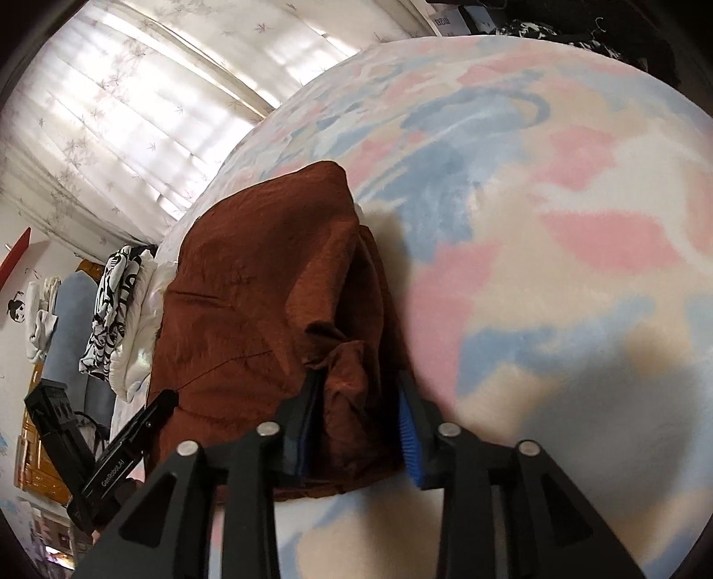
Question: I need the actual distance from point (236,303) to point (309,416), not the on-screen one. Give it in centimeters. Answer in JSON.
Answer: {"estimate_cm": 11.0}

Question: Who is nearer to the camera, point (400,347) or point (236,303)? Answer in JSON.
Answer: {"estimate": "point (400,347)"}

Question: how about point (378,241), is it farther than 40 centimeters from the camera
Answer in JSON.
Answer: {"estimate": false}

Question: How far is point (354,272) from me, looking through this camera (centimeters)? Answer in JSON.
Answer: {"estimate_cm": 13.8}

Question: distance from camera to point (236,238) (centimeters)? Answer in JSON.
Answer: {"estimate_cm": 16.0}

